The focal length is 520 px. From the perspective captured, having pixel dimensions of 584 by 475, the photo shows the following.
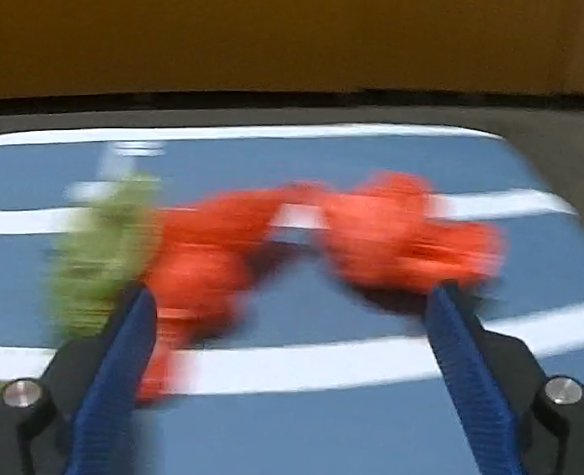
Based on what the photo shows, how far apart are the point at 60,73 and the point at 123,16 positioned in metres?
0.300

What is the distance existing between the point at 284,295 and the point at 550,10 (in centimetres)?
179.6

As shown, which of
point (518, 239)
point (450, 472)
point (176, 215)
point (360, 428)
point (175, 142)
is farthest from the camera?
point (175, 142)

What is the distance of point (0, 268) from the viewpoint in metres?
0.292

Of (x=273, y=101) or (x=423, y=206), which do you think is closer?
(x=423, y=206)

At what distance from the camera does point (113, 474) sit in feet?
0.640

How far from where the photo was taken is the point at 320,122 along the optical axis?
1643 mm

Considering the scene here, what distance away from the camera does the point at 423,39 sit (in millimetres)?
1605

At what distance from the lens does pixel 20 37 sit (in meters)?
1.439

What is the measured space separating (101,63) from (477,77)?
4.331 feet

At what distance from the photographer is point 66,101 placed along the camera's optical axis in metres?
1.662

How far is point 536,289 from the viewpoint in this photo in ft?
0.975

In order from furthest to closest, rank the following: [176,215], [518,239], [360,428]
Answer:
[518,239], [176,215], [360,428]

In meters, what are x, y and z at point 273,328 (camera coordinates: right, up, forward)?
(-0.010, -0.049, 0.272)

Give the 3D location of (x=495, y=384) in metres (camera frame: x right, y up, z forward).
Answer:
(0.035, -0.027, 0.083)

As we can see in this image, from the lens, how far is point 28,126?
5.125 ft

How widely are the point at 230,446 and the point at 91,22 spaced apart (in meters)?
1.578

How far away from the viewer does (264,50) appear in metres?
1.579

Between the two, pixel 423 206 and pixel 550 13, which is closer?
pixel 423 206

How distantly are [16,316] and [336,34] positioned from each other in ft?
4.965

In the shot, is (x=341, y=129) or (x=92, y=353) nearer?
(x=92, y=353)

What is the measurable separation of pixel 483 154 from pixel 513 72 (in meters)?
1.517

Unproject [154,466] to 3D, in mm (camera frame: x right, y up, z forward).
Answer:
(-58, -100, 201)
